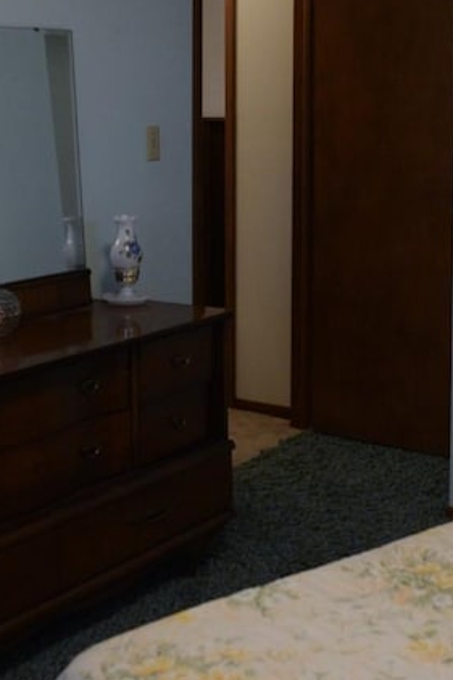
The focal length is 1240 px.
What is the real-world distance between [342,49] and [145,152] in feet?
3.64

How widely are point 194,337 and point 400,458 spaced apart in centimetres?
143

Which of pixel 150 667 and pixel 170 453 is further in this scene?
pixel 170 453

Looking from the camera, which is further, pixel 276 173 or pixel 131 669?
pixel 276 173

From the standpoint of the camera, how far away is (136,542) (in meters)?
3.46

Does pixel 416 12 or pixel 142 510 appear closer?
pixel 142 510

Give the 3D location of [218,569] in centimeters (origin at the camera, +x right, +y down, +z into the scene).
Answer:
(-2, 66, 373)

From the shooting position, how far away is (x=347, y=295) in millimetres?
4915

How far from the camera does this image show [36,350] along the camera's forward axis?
3207mm

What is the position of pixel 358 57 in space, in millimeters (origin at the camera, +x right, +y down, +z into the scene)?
(511, -1091, 4715)

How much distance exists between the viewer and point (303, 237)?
16.4ft

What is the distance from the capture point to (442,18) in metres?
4.48

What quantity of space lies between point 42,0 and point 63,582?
1.66 metres

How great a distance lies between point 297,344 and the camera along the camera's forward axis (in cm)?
515

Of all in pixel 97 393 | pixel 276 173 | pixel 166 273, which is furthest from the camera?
pixel 276 173

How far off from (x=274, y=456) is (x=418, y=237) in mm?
996

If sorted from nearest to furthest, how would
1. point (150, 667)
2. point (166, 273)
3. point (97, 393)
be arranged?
1. point (150, 667)
2. point (97, 393)
3. point (166, 273)

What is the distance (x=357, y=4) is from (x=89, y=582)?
2505 mm

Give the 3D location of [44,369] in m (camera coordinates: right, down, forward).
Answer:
(-0.45, 0.07, 3.12)

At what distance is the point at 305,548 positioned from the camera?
3879mm

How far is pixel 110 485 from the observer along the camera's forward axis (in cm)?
338

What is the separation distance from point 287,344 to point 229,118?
0.99m

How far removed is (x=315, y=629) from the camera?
1931 mm
